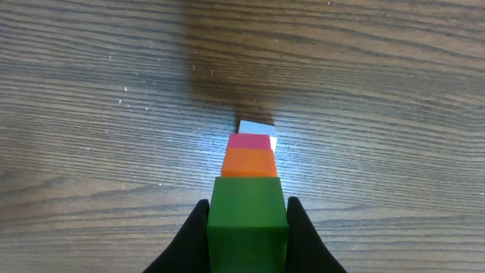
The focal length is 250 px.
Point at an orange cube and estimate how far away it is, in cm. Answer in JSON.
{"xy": [248, 162], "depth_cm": 11.7}
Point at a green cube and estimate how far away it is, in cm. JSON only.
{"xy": [248, 222], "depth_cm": 8.1}
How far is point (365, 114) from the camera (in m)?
0.182
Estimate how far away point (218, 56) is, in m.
0.173
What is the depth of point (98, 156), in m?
0.202
